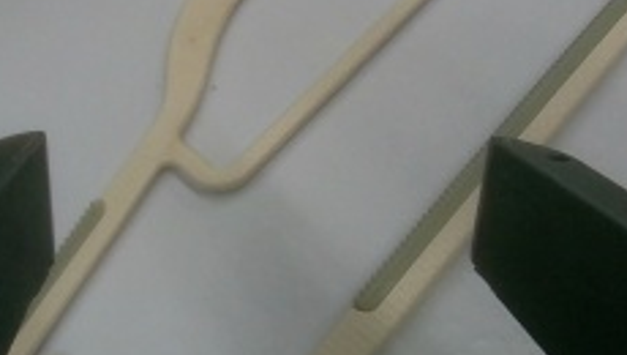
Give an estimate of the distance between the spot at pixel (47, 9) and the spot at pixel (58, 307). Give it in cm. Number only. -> 11.6
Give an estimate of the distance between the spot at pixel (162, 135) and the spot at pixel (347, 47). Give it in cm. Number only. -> 6.8
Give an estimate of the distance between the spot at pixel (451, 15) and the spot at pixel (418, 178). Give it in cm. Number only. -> 6.3
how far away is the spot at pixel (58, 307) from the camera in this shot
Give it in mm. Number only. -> 158
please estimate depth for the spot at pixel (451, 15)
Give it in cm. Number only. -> 20.5
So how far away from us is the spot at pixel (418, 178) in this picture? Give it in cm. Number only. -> 17.9
